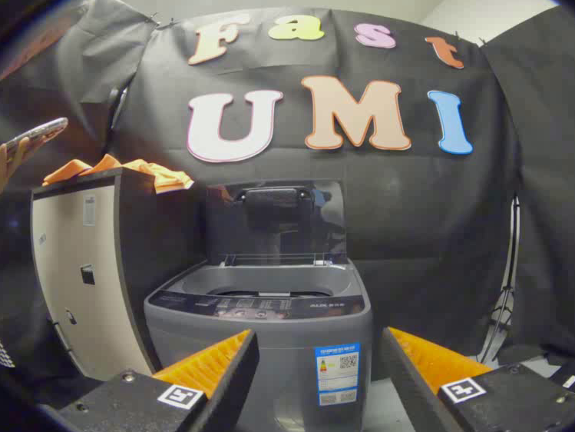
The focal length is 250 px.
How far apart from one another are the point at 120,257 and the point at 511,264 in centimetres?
115.2

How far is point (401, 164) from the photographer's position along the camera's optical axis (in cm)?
67.7

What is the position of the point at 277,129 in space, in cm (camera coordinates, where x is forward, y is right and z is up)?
(71.1, -3.6, 29.5)

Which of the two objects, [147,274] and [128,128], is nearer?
[147,274]

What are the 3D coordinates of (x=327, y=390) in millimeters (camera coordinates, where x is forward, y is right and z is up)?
(287, 49, -297)

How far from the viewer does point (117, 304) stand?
0.329 meters

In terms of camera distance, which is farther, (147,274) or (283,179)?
(283,179)

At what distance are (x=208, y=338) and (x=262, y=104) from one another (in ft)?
2.401

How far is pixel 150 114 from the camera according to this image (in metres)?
0.739

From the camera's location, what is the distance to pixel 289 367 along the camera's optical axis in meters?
0.288

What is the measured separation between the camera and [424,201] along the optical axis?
673 millimetres

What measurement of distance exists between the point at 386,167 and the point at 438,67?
600 mm

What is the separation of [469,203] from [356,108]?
50.4cm

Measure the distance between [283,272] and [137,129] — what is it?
0.752 m

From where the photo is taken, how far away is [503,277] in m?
0.660

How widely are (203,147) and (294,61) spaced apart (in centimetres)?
46.3

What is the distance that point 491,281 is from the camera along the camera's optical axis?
661 millimetres

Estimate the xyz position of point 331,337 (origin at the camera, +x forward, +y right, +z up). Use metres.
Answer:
(0.291, 0.053, -0.183)

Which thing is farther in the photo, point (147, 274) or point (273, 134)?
point (273, 134)

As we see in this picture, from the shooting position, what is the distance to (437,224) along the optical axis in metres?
0.671

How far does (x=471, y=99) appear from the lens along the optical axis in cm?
67.4
